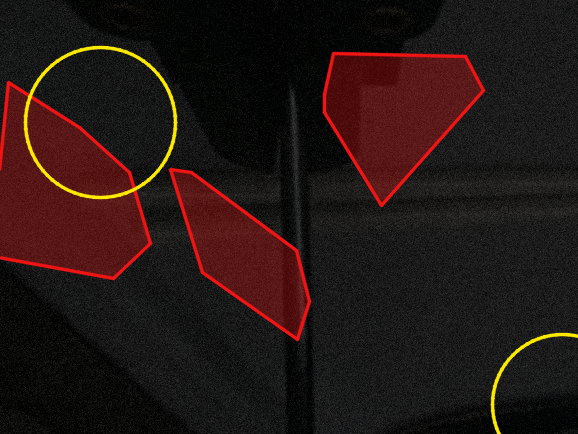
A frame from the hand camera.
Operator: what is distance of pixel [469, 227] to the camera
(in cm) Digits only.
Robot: 17.0
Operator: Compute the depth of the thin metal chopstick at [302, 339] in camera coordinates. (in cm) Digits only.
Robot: 10.8
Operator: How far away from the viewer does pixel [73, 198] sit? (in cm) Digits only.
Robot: 16.6
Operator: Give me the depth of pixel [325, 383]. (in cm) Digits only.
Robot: 20.5
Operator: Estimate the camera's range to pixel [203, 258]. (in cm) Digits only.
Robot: 17.6
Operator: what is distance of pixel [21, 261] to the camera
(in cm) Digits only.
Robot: 17.7
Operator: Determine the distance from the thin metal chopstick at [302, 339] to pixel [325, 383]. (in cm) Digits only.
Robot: 10.3
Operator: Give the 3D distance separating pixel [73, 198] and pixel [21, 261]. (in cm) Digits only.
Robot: 2.6
